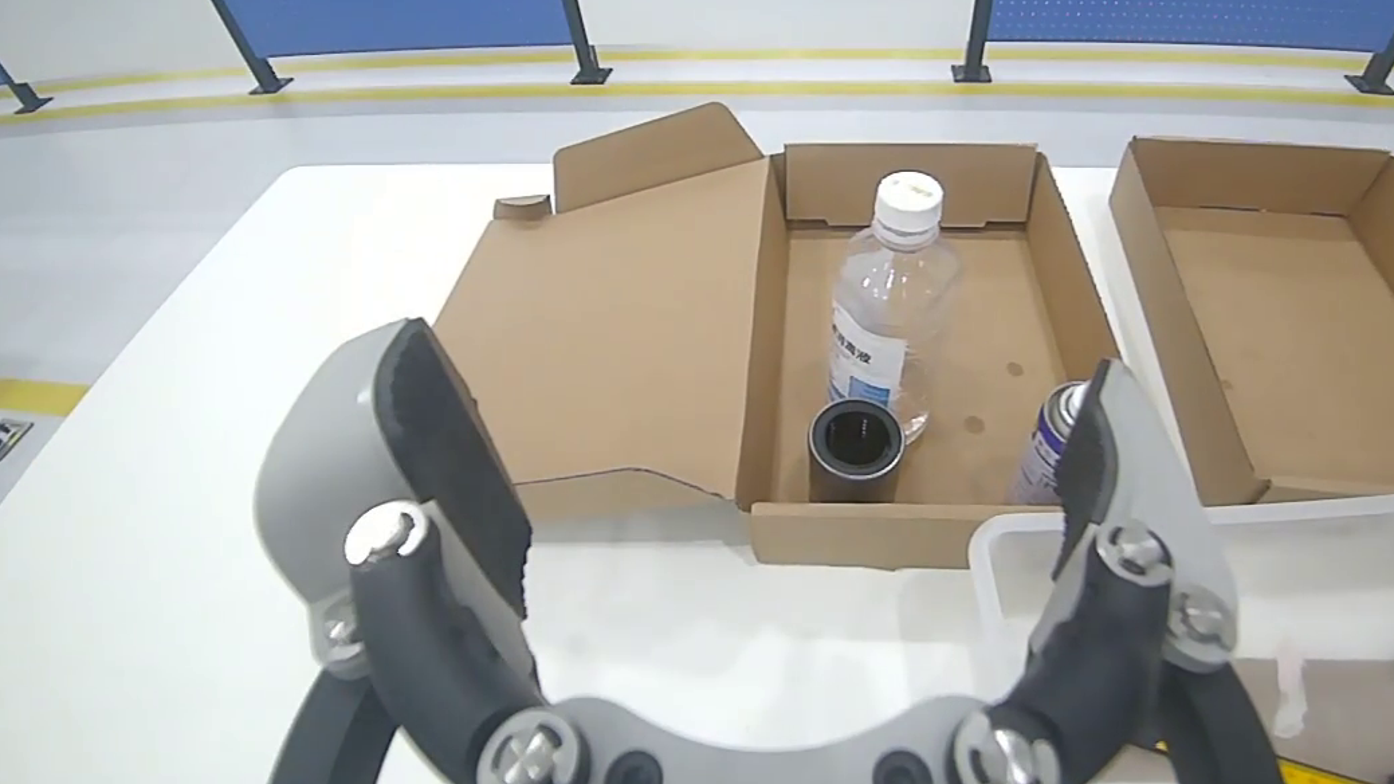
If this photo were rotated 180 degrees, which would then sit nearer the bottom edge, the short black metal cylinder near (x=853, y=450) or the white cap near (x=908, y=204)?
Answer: the white cap
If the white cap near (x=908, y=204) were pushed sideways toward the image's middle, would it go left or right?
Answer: left
